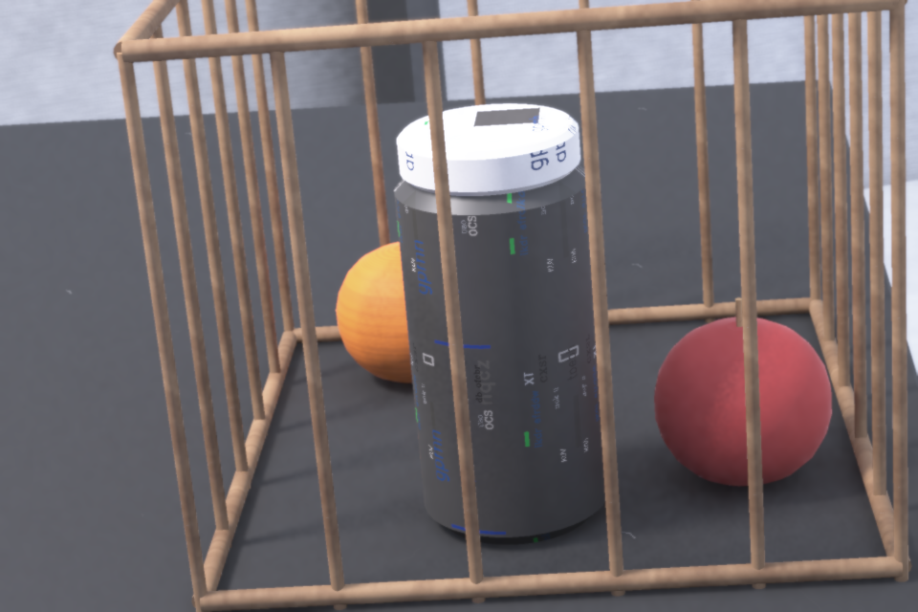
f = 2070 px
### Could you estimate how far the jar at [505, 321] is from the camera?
684 mm

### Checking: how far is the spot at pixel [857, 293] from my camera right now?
740 mm

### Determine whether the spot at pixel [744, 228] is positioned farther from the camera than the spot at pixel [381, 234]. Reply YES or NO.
NO

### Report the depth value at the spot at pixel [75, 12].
3509 mm

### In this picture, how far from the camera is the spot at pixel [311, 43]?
617 mm

